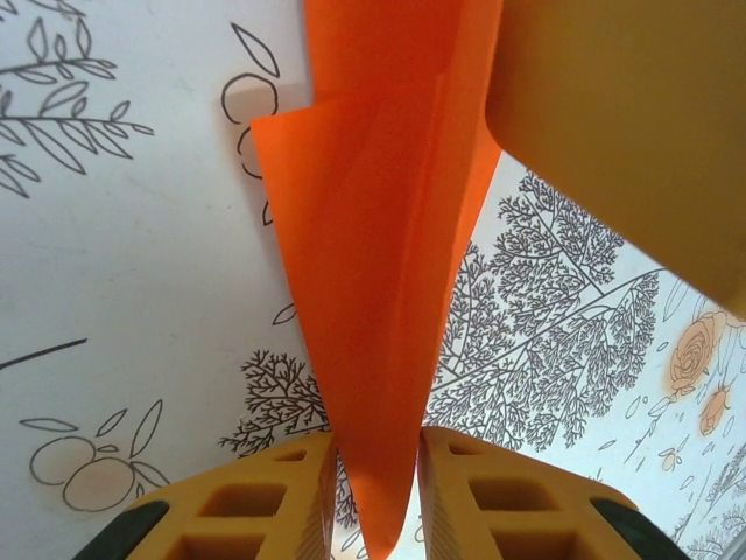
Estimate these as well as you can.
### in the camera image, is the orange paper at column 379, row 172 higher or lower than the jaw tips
higher

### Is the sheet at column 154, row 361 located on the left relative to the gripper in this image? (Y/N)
Y

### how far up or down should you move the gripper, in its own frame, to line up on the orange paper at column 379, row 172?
5.4 centimeters up

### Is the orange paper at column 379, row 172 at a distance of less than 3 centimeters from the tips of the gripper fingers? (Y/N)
N

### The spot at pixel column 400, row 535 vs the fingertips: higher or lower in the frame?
lower

